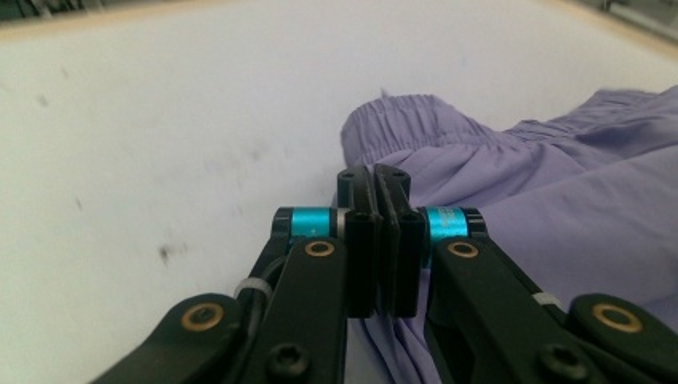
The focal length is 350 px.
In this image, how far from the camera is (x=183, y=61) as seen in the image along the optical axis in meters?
0.271

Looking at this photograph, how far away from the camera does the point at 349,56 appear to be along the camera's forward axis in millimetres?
300

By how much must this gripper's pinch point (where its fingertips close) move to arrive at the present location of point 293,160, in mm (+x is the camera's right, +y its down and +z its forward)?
(-38, -26, 99)

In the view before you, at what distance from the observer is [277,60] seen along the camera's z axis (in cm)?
28.5

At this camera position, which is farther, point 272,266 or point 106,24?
point 106,24

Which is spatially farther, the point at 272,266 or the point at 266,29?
the point at 266,29

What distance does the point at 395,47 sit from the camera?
1.046 feet

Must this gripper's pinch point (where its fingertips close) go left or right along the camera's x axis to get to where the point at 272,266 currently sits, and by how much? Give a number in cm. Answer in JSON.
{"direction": "left", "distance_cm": 2.4}

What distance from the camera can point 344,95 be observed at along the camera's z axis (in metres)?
0.262

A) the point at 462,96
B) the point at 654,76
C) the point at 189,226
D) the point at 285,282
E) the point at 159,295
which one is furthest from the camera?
the point at 654,76

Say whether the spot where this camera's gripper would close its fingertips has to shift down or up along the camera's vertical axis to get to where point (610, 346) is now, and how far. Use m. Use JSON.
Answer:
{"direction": "down", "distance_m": 0.016}

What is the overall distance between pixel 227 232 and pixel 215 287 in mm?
29

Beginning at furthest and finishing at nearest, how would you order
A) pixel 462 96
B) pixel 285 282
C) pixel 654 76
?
pixel 654 76, pixel 462 96, pixel 285 282

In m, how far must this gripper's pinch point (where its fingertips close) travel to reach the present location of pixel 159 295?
0.104

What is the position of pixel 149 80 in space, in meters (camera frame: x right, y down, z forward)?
(-0.138, -0.081, 0.251)

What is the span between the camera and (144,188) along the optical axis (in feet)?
0.620

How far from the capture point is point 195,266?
0.162 m

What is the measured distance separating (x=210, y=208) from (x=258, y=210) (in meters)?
0.025

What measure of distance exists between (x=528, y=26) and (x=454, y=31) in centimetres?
9.7

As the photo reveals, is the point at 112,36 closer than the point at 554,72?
Yes

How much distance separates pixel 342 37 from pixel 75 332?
29.2cm

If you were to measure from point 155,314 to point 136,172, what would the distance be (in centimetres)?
8.8

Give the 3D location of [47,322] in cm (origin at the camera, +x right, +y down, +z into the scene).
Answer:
(-11.9, 5.3, 14.1)

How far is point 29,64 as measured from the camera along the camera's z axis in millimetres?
251

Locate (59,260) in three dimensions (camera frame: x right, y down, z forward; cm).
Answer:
(-12.8, 3.1, 15.8)

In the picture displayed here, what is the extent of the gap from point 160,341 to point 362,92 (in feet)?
0.789

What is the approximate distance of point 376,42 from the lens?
1.054 feet
